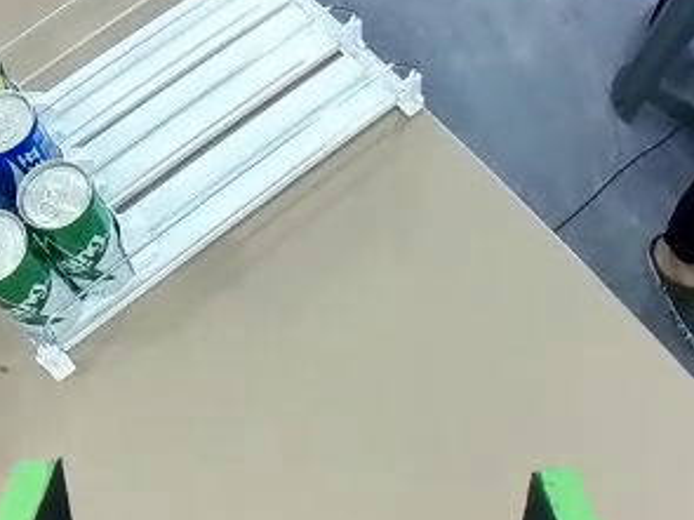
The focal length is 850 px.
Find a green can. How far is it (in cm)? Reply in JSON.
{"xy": [71, 217], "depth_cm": 53.8}
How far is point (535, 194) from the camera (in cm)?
164.2
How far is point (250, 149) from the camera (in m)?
0.698
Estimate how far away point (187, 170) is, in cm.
69.5
